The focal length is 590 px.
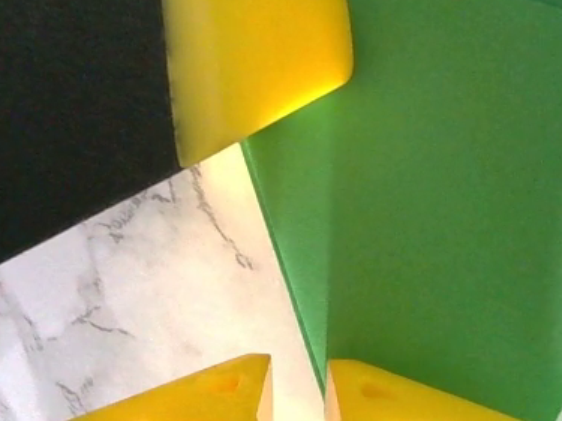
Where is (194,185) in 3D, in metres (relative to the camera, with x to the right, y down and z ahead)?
(-0.016, -0.005, 0.112)

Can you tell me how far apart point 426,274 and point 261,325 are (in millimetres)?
36

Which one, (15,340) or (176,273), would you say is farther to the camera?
(15,340)

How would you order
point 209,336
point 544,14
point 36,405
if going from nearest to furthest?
point 544,14 < point 209,336 < point 36,405

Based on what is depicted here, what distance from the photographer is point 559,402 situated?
0.261 feet

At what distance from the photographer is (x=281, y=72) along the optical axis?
69 millimetres

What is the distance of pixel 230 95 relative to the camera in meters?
0.06

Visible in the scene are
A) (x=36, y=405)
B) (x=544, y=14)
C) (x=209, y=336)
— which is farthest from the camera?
(x=36, y=405)

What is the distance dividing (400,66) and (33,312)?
11.0cm

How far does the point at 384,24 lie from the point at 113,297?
3.26 inches

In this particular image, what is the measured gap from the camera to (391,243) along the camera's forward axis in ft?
0.28

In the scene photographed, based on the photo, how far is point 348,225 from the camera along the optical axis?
0.09 metres

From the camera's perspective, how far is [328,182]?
8.9 centimetres

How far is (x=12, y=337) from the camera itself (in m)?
0.15

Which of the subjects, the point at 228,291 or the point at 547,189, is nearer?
the point at 547,189

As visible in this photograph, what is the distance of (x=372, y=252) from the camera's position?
0.09m

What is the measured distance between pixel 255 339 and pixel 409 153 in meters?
0.05

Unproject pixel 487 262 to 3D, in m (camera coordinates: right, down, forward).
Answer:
(0.028, 0.007, 0.079)

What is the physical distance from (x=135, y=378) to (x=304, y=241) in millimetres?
57

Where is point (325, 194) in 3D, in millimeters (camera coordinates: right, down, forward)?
(7, -3, 90)

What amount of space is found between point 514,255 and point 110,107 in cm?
5.4

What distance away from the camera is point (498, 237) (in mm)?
77

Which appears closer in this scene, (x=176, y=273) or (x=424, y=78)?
(x=424, y=78)
